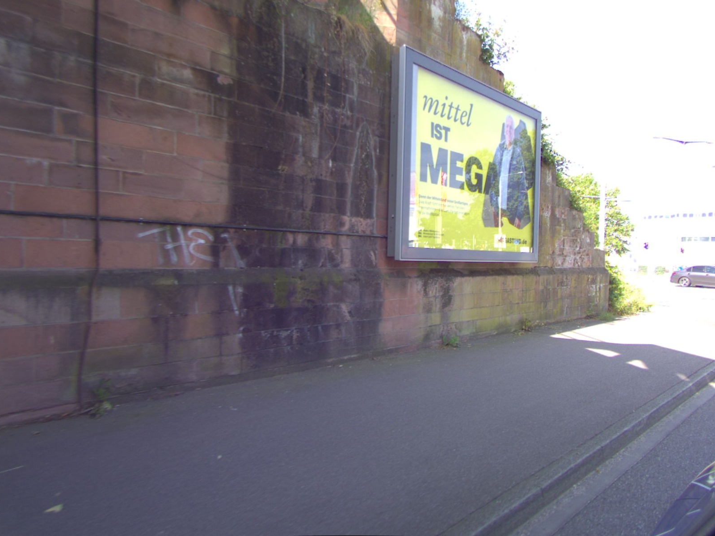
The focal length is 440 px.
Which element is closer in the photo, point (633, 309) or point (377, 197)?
point (377, 197)

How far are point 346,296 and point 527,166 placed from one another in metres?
4.75

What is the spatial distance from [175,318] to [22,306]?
1211 millimetres

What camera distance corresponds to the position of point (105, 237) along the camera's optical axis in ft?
12.8

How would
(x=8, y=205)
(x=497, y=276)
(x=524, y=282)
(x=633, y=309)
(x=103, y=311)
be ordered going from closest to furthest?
(x=8, y=205) < (x=103, y=311) < (x=497, y=276) < (x=524, y=282) < (x=633, y=309)

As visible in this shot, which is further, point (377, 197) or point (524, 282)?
point (524, 282)

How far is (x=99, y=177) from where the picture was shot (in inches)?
152

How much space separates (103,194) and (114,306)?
0.96m

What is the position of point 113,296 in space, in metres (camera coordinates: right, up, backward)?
(-2.17, -0.25, -3.91)

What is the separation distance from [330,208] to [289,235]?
0.70m

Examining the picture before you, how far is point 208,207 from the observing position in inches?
178

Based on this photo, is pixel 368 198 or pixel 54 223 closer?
pixel 54 223

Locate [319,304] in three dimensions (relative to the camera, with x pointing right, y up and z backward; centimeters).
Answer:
(-47, -43, -543)

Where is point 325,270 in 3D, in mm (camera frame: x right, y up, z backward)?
(-396, -36, -5533)

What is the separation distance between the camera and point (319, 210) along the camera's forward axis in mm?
5465

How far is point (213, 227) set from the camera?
4570mm

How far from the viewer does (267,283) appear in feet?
16.1

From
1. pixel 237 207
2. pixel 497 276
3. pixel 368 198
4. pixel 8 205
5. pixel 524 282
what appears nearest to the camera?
pixel 8 205

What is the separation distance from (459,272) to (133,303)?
500 centimetres

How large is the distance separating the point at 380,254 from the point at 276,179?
1.89 metres

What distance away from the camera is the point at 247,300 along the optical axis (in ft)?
15.6

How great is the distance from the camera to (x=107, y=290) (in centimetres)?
388

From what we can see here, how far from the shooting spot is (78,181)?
3.75 meters
